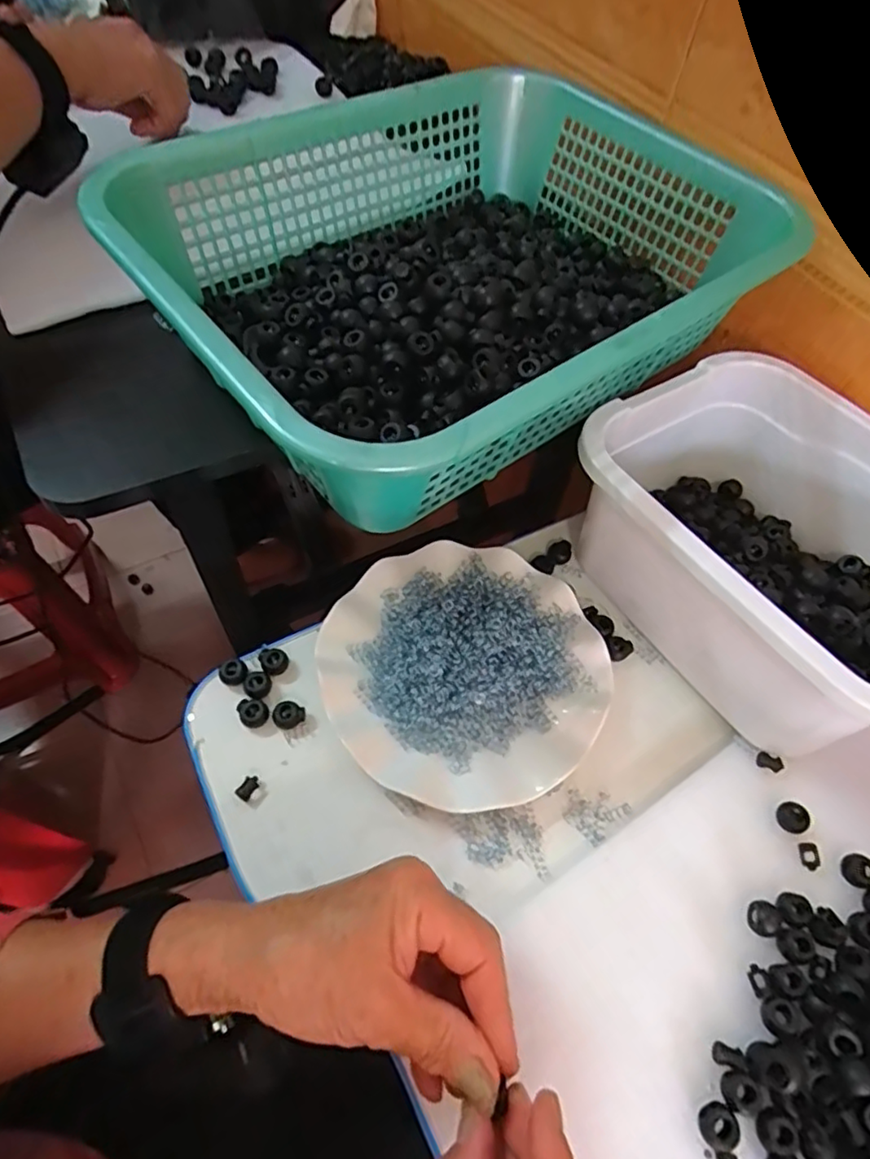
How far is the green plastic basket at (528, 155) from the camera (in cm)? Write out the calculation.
Endpoints: (304, 478), (774, 186)
Real size: about 36.7 cm
Apparent size = sqrt((774 - 304)^2 + (478 - 186)^2) = 553 px
Focal length: about 610 px
Depth = focal length * real size / apparent size = 610 * 36.7 / 553 = 40.5 cm
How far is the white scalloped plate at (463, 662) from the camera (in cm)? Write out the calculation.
Endpoints: (318, 677), (614, 679)
Real size: about 19.5 cm
Apparent size = sqrt((614 - 318)^2 + (679 - 677)^2) = 296 px
Depth = focal length * real size / apparent size = 610 * 19.5 / 296 = 40.2 cm
